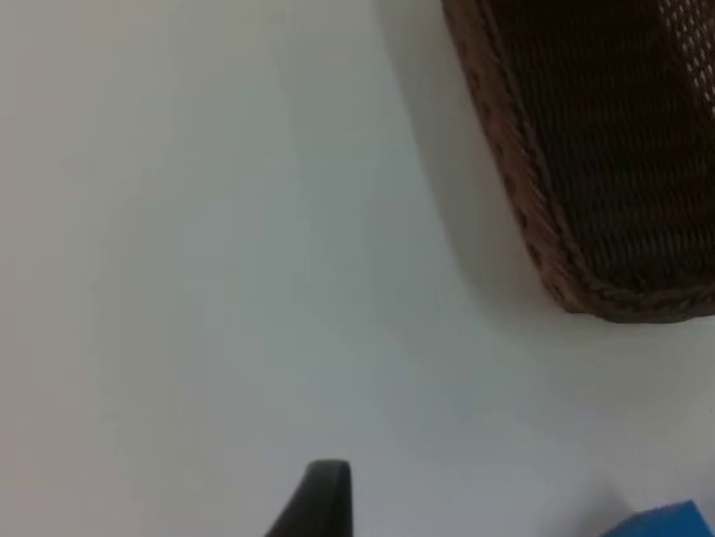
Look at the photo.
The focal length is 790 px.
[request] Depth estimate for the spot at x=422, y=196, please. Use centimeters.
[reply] 46.0 cm
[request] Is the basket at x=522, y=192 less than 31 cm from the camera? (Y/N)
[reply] N
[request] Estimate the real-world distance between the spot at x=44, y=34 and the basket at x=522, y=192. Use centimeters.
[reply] 28.1 cm
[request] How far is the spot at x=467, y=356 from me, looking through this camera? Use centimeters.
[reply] 42.4 cm
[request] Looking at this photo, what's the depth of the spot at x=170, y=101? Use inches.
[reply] 17.9 in
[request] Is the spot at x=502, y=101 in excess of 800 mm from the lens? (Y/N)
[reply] N
